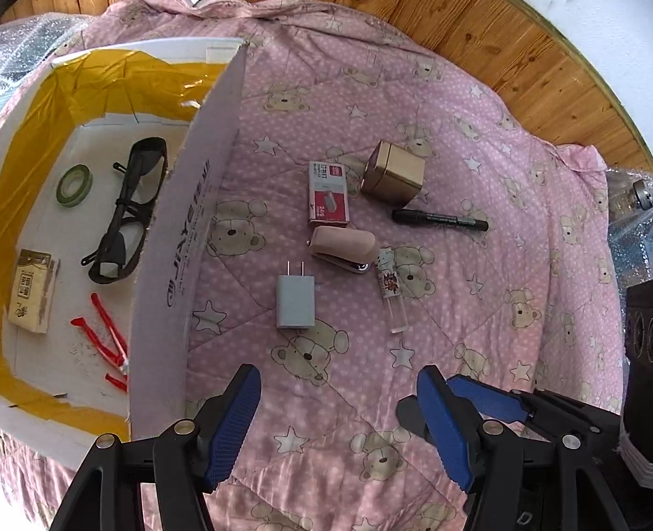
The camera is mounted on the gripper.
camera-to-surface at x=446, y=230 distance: 12.6 in
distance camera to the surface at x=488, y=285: 12.4 in
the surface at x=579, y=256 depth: 15.4 in
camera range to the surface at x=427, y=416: 3.8 in
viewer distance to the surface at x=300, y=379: 9.2 in
